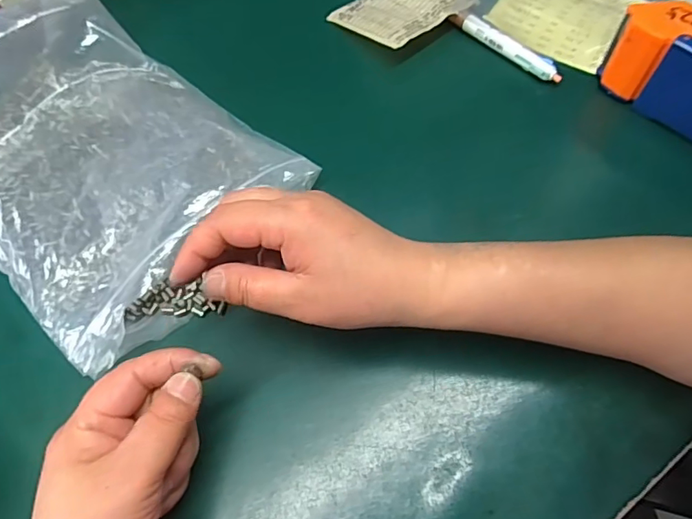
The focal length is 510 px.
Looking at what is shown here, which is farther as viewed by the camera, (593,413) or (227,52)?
(227,52)

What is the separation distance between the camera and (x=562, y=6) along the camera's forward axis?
0.437m

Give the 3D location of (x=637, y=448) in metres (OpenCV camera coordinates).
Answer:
(0.159, 0.103, 0.270)

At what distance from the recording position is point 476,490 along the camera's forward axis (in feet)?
0.871

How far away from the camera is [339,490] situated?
26.9 centimetres

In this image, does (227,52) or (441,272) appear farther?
(227,52)

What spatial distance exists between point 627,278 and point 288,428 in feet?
0.638

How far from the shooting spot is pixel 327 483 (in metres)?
0.271

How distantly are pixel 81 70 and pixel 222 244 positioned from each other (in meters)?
0.242

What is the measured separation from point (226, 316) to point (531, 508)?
0.674 ft

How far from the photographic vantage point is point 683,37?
32.9cm

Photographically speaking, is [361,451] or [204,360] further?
[361,451]

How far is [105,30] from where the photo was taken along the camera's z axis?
15.48 inches

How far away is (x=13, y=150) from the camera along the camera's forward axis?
369 millimetres

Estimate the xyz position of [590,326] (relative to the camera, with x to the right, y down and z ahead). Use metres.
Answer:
(0.123, 0.034, 0.252)

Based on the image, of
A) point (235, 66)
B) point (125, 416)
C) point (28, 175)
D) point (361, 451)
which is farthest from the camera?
point (235, 66)

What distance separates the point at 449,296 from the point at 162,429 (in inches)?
5.80

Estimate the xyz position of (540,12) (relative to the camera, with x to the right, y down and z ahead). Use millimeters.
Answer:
(167, -211, 436)

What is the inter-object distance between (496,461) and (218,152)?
0.271m

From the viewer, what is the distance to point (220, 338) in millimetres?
311

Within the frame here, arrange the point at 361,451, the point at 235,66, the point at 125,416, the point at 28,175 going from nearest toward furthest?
the point at 125,416, the point at 361,451, the point at 28,175, the point at 235,66

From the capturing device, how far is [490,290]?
246 millimetres

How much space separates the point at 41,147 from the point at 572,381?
392 mm
